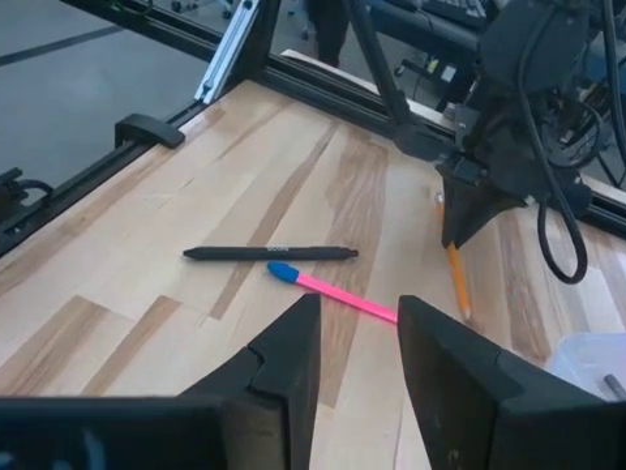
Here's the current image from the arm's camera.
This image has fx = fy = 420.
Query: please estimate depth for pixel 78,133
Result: About 1794 millimetres from the camera.
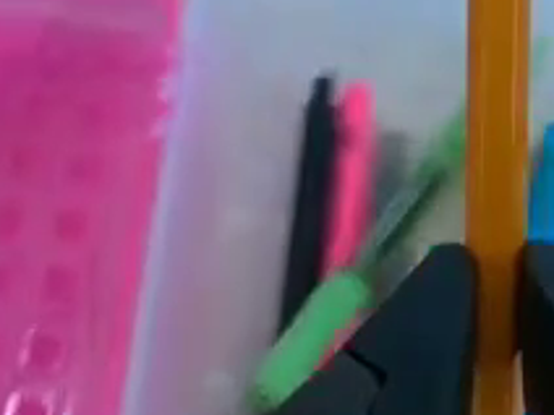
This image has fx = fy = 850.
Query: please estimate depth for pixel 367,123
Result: About 235 millimetres from the camera.
